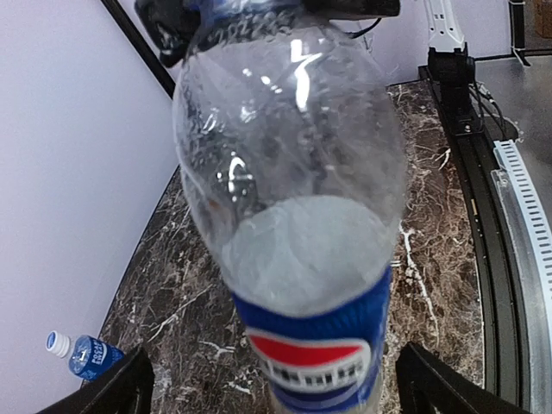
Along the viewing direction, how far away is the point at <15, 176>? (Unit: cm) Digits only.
44.8
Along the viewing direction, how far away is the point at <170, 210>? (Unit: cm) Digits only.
71.7
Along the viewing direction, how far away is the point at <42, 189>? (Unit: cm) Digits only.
50.6
